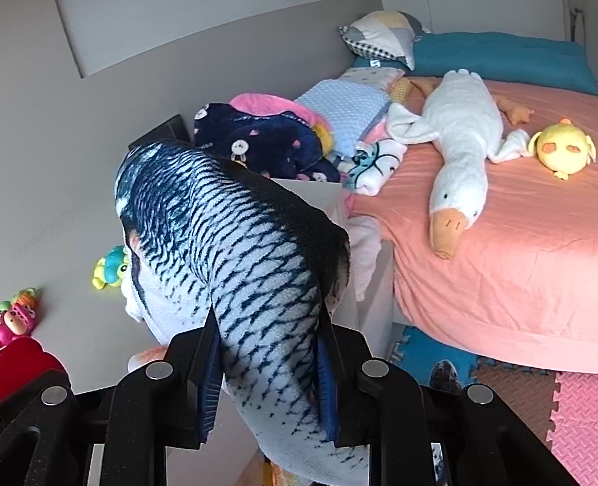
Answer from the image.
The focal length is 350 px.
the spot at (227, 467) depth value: 0.307m.
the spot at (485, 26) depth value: 2.087m.
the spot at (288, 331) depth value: 0.093m.
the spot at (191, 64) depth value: 0.793m.
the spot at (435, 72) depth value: 1.566m.
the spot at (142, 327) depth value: 0.318m.
